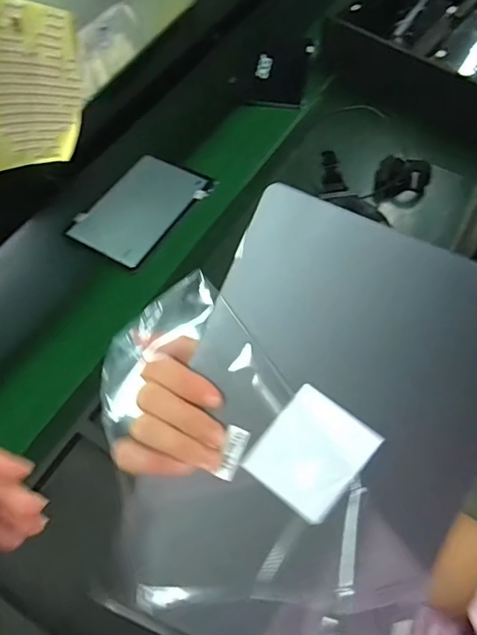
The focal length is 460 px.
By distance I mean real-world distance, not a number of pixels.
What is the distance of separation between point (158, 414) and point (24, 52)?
31.6 cm

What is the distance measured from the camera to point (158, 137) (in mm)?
1013

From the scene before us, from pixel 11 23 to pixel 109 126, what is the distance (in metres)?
0.717

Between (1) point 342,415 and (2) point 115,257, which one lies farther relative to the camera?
(2) point 115,257

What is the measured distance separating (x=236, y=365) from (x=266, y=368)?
0.66 inches

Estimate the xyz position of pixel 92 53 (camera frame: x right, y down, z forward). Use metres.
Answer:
(-0.264, -0.475, 0.821)

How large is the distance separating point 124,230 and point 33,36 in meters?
0.464

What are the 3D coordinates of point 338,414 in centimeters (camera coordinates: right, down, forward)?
(5.5, 5.3, 25.2)

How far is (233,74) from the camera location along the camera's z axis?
1.085m

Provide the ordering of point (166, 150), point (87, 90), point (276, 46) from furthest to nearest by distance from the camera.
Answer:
point (276, 46) → point (166, 150) → point (87, 90)

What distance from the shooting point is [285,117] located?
3.248 ft

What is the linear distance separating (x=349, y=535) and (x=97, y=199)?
79.1cm

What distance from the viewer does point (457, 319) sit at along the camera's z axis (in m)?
0.252

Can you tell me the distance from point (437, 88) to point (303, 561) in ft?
2.950

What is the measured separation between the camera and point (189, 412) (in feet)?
0.829

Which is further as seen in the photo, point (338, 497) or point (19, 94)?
point (19, 94)

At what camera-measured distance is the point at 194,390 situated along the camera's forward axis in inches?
9.97

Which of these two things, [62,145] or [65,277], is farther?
[65,277]

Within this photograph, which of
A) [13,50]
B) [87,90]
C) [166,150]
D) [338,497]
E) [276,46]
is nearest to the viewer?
[338,497]

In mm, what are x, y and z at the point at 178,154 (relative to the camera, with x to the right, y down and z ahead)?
(-129, -348, 975)

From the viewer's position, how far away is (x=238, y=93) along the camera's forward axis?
1056mm

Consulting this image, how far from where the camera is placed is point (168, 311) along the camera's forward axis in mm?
266

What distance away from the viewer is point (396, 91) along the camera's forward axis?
901mm
